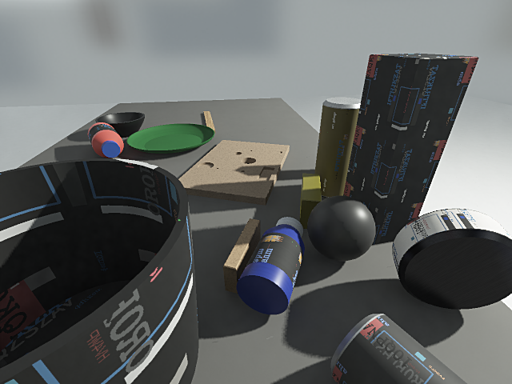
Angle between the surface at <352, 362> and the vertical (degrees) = 37
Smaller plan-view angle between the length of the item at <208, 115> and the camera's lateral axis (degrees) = 77
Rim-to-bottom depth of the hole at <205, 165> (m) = 0.004
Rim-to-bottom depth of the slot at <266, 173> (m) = 0.005
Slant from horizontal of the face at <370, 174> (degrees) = 90
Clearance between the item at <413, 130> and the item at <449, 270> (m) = 0.038
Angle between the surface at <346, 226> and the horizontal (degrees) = 49
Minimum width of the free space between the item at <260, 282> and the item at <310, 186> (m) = 0.032
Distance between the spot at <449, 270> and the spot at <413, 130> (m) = 0.119
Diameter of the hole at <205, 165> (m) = 0.028
